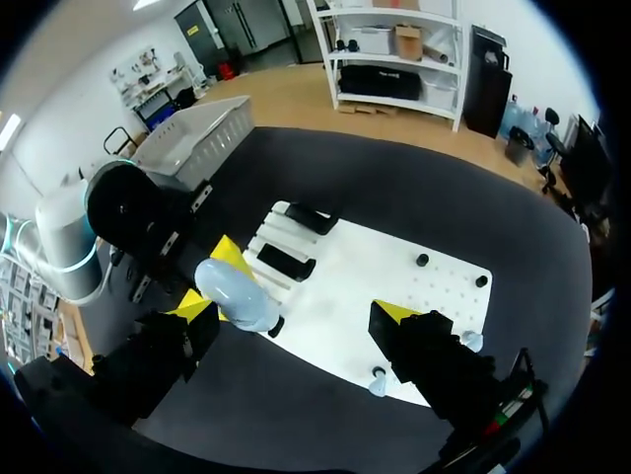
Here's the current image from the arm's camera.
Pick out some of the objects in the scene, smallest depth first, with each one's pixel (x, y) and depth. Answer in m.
- black knob: [423, 259], 0.189 m
- white pegboard: [326, 316], 0.196 m
- black plastic bracket: [286, 264], 0.209 m
- black plastic bracket: [319, 224], 0.231 m
- white plastic basket: [192, 144], 0.306 m
- white plastic bin: [440, 90], 1.103 m
- white metal shelf: [419, 106], 1.328 m
- black bag: [380, 81], 1.358 m

